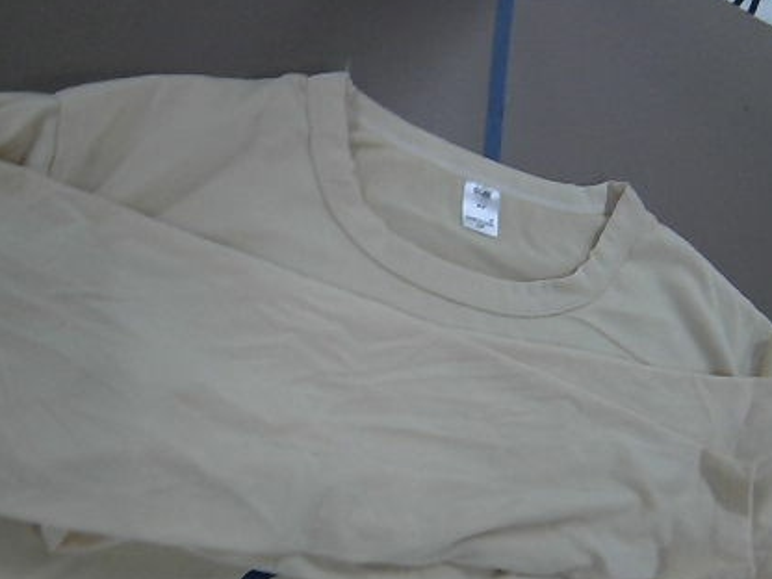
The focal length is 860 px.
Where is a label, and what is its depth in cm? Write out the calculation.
Pixel: (483, 199)
Opposite edges: (479, 232), (483, 183)
Size in the image = sqrt((483 - 479)**2 + (232 - 183)**2) = 49 px
True size ~ 2.5 cm
Depth = focal length * true size / size in the image = 860 * 2.5 / 49 = 43.9 cm
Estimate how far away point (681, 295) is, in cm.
46.7
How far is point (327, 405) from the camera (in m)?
0.35
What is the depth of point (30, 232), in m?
0.32
